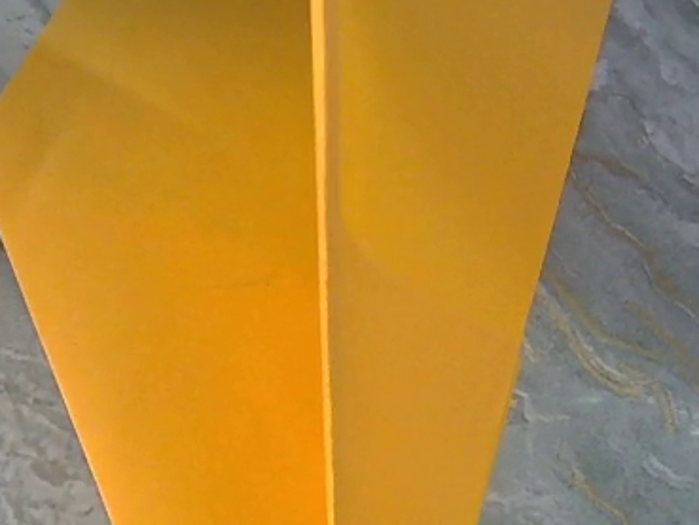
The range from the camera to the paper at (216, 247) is 12.3 centimeters.
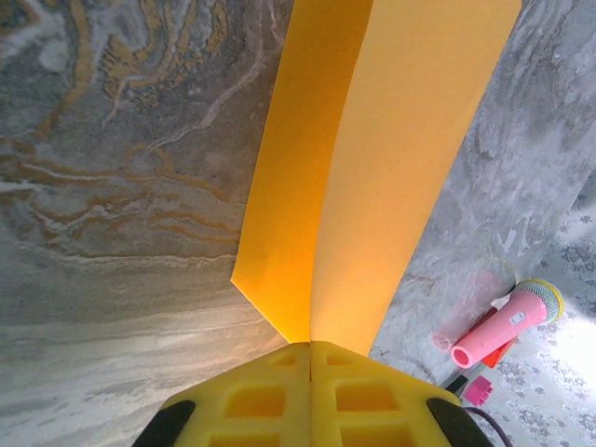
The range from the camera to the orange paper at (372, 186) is 10.6 centimeters.
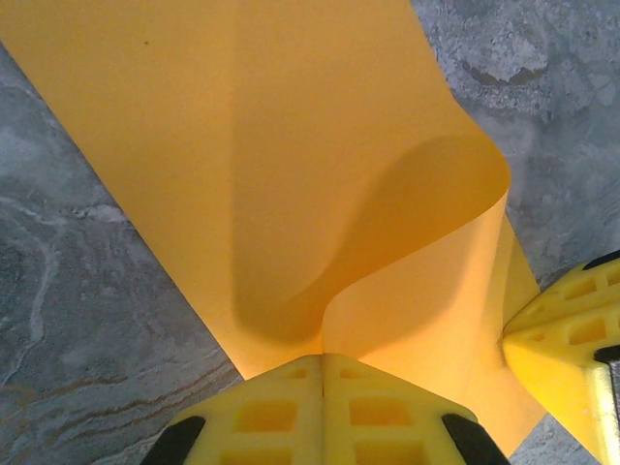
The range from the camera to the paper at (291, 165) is 9.4 centimeters.
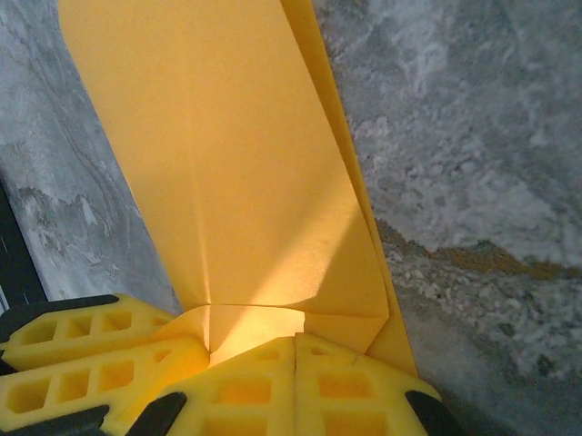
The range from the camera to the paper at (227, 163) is 9.3 centimeters.
